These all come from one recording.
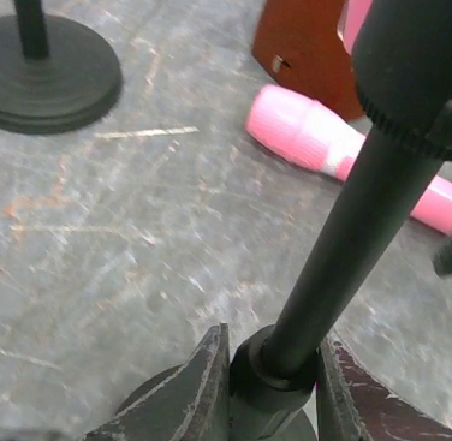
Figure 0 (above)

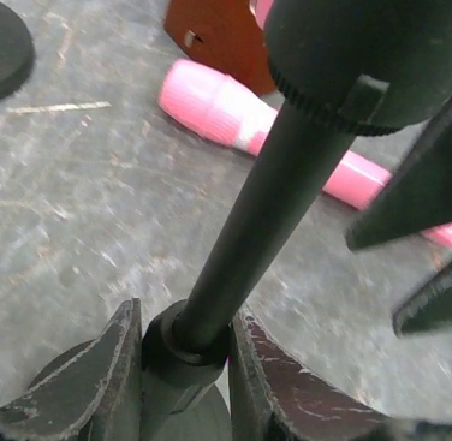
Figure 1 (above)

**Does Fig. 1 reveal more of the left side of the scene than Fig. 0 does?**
no

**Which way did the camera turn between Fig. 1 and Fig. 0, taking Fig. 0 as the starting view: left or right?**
right

